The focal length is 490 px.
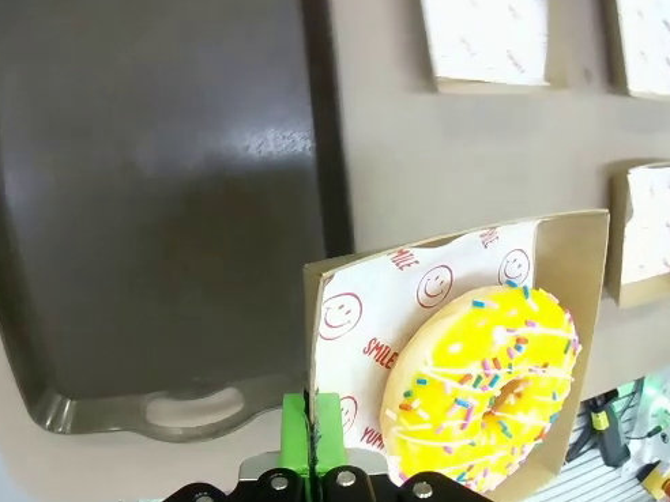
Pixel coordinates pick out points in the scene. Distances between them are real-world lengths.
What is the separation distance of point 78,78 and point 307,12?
17.7cm

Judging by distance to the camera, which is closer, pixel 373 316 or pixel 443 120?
pixel 373 316

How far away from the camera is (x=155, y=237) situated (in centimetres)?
35.7

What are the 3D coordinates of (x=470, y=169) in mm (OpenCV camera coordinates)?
(116, -70, 408)

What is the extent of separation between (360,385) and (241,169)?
0.773 ft

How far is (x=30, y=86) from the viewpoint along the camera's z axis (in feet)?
1.01

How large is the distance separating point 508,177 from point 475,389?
0.961 feet

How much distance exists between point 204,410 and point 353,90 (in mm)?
291

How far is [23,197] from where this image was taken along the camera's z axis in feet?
1.06

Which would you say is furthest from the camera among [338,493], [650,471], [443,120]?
[650,471]

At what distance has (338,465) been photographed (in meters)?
0.11

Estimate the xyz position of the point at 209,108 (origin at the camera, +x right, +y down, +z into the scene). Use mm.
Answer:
(-92, -105, 345)

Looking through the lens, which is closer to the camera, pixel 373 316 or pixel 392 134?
pixel 373 316

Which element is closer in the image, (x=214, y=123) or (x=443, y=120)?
(x=214, y=123)

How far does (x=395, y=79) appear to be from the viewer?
1.232 ft

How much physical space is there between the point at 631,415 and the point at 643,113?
0.57 metres

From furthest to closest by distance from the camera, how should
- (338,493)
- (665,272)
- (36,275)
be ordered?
1. (665,272)
2. (36,275)
3. (338,493)

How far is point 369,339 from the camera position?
158 millimetres

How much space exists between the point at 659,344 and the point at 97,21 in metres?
0.69

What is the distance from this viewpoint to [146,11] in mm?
317

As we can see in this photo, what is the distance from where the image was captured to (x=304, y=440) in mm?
126

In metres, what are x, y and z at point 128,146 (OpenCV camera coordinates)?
(-0.151, -0.078, 0.337)

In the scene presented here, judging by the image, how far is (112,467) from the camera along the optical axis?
392 millimetres
